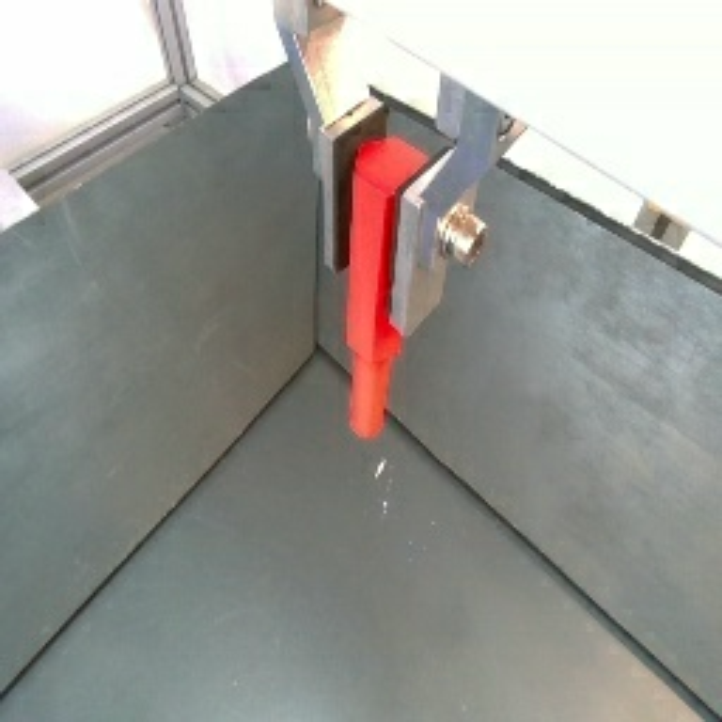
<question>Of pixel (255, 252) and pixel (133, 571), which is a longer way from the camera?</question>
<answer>Pixel (255, 252)</answer>
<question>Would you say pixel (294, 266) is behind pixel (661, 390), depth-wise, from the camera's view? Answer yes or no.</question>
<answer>Yes</answer>
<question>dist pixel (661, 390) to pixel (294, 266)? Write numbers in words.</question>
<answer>Thirty-two centimetres</answer>
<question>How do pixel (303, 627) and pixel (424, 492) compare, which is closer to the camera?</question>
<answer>Pixel (303, 627)</answer>
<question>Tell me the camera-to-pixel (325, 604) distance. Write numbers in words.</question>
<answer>Thirty-five centimetres</answer>
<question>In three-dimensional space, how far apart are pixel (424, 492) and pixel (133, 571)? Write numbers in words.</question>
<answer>Twenty-five centimetres</answer>
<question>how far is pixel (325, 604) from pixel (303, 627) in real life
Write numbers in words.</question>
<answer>Two centimetres</answer>
